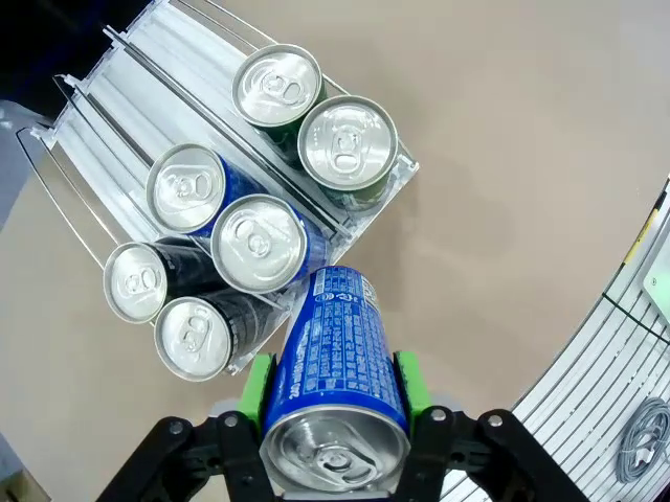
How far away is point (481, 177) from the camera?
323 mm

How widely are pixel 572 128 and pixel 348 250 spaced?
0.259 metres

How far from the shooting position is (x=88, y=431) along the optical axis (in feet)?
1.169

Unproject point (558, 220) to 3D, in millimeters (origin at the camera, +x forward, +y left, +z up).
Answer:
(316, -211, 32)

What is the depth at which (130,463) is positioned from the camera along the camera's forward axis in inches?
3.11

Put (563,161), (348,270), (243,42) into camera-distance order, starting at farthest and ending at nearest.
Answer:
(243,42) > (563,161) > (348,270)

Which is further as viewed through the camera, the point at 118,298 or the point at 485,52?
the point at 485,52

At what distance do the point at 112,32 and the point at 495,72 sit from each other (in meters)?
0.431

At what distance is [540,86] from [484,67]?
6.3cm

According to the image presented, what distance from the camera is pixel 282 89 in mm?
194

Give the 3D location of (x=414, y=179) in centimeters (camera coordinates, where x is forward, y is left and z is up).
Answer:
(32.7, -6.8, 6.6)

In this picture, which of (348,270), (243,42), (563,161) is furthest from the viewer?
(243,42)

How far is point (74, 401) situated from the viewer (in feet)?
1.174

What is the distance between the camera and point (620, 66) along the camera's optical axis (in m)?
0.308

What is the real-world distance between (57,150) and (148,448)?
44.1cm

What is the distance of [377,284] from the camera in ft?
1.083

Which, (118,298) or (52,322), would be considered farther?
(52,322)

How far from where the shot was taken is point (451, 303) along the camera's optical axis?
1.066 ft

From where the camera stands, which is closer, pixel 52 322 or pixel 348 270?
pixel 348 270

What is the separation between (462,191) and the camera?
12.76 inches

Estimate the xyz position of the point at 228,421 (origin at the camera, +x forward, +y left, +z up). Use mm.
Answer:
(100, 32, -49)

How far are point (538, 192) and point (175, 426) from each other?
34.2cm

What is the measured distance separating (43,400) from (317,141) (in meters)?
0.487
